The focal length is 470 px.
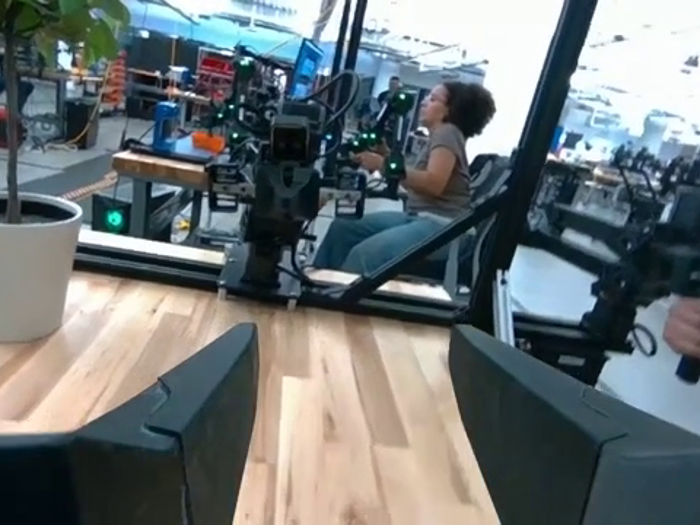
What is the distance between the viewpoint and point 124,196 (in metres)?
2.429

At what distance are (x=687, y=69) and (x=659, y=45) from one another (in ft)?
1.161

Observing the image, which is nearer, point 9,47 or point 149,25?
point 9,47

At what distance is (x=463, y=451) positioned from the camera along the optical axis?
50.0 cm

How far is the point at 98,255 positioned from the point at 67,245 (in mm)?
259

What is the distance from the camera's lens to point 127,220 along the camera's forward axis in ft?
7.898

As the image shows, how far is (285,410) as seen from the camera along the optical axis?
0.497m

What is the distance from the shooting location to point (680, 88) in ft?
16.049

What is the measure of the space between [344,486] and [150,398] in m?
0.392

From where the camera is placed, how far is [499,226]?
2.458 ft

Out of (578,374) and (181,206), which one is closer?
(578,374)

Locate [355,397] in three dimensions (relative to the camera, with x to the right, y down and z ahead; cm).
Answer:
(0.5, 15.7, 54.9)

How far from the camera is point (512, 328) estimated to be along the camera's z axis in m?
0.739

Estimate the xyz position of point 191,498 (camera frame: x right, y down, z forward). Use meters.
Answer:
(-0.022, 0.032, 0.063)

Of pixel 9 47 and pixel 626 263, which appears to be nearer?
pixel 9 47

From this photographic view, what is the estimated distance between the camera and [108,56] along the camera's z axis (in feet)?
1.638

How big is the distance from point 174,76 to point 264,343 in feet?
16.397
